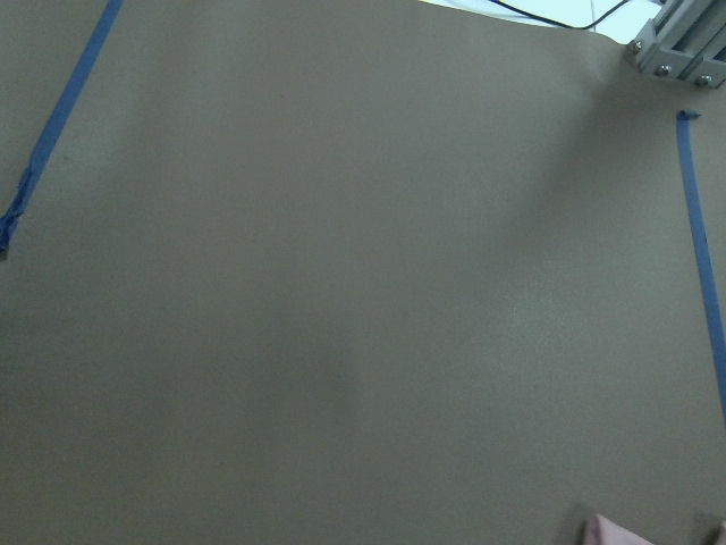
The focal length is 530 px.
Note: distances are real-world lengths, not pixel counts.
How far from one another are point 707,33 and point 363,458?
0.36m

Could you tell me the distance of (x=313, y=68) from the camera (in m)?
0.35

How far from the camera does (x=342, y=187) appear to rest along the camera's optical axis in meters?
0.31

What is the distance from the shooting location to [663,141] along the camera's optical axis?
36.7 centimetres

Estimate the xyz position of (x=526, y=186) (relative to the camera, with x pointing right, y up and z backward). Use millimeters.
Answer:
(103, 56, -333)

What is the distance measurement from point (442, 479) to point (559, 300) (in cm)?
12.3

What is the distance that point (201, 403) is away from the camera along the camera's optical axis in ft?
0.82

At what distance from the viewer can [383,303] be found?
0.936 feet

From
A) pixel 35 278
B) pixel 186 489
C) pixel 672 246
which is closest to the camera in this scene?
pixel 186 489

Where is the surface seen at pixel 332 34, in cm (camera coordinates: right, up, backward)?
(-2.1, 16.6, -36.3)

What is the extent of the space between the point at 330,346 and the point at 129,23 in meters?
0.25

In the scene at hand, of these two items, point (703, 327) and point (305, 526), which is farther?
point (703, 327)

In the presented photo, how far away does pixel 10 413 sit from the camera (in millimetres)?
236

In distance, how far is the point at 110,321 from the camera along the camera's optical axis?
260 mm

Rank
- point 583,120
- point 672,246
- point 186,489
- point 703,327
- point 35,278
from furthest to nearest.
point 583,120 > point 672,246 > point 703,327 > point 35,278 > point 186,489

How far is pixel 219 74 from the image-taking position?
13.16 inches

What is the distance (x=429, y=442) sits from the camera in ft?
0.84

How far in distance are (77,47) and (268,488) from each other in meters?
0.29

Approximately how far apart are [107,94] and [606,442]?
13.41 inches

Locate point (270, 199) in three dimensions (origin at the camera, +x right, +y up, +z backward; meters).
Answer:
(-0.053, 0.044, -0.302)

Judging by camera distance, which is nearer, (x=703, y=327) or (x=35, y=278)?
(x=35, y=278)

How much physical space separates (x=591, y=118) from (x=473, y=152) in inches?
3.81
